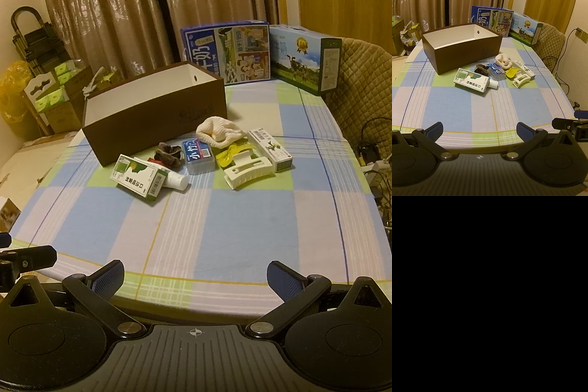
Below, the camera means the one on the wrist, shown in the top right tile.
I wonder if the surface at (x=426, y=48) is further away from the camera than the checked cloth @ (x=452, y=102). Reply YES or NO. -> YES
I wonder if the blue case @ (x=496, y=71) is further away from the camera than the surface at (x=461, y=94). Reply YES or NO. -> YES
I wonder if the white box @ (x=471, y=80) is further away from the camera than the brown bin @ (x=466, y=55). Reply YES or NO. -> NO
